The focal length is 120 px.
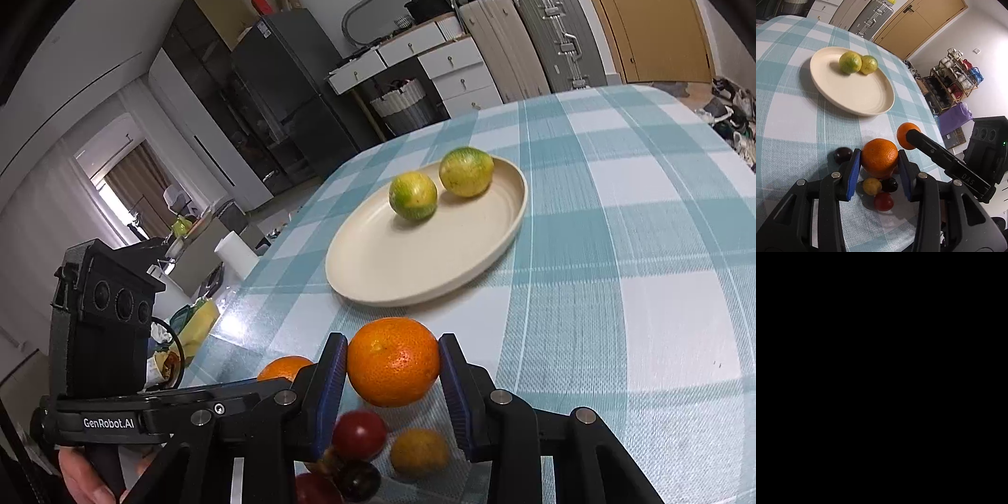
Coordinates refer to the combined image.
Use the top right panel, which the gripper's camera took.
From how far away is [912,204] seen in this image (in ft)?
0.63

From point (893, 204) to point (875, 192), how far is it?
0.03 metres

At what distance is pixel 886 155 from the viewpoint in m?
0.12

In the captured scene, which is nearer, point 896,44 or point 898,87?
point 898,87

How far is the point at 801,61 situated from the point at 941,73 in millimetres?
1896

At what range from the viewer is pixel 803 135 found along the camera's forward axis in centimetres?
13.4

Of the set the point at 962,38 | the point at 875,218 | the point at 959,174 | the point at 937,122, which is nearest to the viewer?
the point at 959,174

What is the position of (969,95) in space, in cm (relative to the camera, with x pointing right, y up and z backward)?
(134.7, 45.6, -141.8)

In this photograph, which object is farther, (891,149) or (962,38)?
(962,38)

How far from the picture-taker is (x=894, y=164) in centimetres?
12.0

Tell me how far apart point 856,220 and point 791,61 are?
0.30 metres

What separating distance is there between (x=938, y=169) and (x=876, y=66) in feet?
1.08

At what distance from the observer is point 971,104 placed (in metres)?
1.41

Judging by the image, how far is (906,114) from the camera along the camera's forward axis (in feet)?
1.08

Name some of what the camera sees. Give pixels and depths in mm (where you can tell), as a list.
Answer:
- large orange (879,156): 114 mm
- checked tablecloth (776,116)
- cream plate (863,101): 236 mm
- red plum (883,202): 137 mm
- small yellow fruit (872,186): 142 mm
- dark plum (890,184): 160 mm

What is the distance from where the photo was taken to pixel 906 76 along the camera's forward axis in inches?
19.55

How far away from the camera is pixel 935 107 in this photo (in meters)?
1.67

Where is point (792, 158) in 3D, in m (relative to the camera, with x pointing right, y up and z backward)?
(-0.109, -0.041, -0.112)
